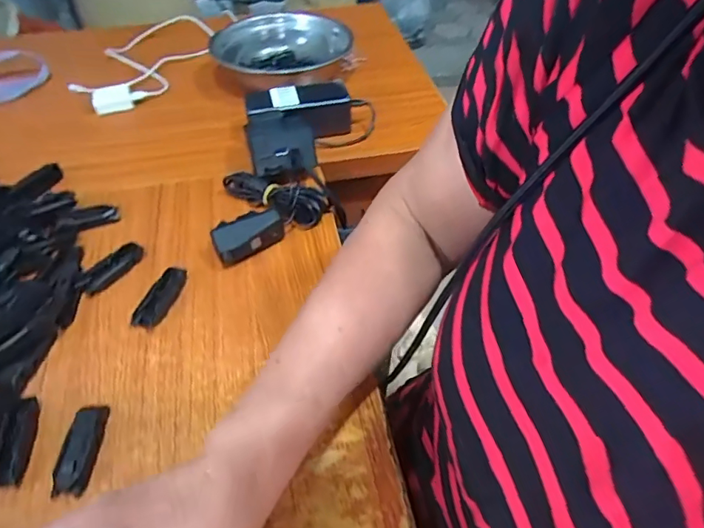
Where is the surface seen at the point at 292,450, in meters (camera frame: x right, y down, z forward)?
(-0.034, 0.107, 0.286)

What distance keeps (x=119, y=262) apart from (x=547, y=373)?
0.415 meters

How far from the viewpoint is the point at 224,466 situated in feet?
0.892

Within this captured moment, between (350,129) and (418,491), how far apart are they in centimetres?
44.4

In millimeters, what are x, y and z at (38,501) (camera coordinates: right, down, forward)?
(-214, 162, 341)

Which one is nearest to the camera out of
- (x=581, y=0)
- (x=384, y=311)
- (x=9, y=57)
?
(x=581, y=0)

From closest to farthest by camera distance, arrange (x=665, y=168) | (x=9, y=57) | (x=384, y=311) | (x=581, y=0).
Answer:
1. (x=665, y=168)
2. (x=581, y=0)
3. (x=384, y=311)
4. (x=9, y=57)

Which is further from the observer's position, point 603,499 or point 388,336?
point 388,336

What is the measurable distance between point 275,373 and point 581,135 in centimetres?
21.2

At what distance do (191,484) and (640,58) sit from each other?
0.280 meters

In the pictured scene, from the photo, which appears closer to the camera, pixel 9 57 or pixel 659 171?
pixel 659 171

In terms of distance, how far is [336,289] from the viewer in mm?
339

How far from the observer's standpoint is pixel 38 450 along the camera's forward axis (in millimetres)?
363

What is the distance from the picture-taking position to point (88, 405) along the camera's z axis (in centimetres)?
38.8

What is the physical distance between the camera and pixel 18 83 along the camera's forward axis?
0.743 m

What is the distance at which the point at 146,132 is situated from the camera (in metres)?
0.660

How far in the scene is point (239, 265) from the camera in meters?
0.486

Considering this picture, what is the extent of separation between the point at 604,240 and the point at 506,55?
10.0 cm

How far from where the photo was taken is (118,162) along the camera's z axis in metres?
0.609

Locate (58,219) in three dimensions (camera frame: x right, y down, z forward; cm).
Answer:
(-29.9, -4.6, 50.9)

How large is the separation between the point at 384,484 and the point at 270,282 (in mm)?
205

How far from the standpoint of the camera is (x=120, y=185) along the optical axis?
576mm

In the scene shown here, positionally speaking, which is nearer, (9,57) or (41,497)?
(41,497)
